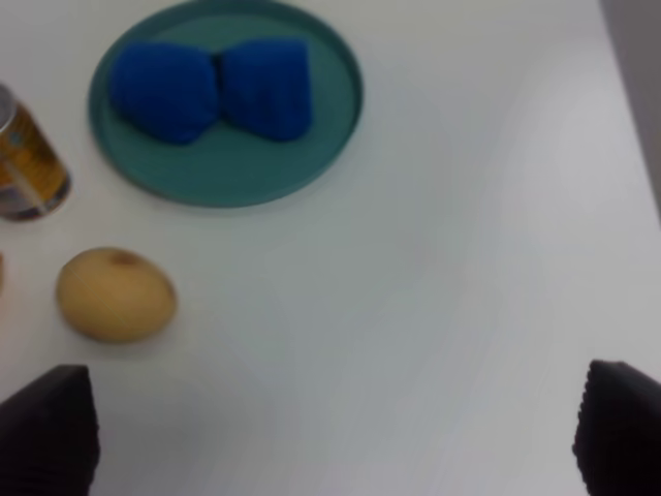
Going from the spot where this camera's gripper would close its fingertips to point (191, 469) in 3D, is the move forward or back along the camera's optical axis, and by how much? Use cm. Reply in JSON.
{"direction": "forward", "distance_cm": 25.9}

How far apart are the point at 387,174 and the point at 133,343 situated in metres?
0.224

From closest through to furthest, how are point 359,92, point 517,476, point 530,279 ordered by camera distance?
point 517,476, point 530,279, point 359,92

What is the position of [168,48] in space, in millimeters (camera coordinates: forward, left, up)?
(453, 117, 144)

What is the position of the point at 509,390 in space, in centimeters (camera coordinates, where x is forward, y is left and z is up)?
(40.5, -11.3, -9.0)

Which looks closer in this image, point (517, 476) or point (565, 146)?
point (517, 476)

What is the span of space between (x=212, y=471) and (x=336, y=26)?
0.392 meters

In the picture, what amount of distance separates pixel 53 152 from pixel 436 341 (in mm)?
295

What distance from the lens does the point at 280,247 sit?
45.6cm

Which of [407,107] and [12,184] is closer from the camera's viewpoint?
[12,184]

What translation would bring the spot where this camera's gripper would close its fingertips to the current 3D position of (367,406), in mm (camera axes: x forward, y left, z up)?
(279, -19, -70)

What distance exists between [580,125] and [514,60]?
0.280 ft

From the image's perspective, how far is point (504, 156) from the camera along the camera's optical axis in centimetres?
49.9

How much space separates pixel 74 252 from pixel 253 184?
13.6cm

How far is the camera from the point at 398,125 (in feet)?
1.685

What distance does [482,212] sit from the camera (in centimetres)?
47.3

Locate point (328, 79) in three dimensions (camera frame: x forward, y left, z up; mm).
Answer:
(527, 3, 142)

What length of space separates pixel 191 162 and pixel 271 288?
123mm

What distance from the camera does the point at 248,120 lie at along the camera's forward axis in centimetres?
47.9

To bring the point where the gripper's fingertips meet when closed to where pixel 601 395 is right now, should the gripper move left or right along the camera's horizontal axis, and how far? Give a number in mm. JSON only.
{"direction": "right", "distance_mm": 46}

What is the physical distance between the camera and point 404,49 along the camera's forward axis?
1.831ft

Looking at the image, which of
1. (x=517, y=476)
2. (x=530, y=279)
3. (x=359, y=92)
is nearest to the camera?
(x=517, y=476)

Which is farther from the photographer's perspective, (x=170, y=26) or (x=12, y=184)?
(x=170, y=26)

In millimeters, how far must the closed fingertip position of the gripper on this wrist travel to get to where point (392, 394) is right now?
292

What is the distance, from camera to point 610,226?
1.534 feet

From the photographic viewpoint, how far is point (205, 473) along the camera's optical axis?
37.8cm

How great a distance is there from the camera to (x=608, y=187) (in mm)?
485
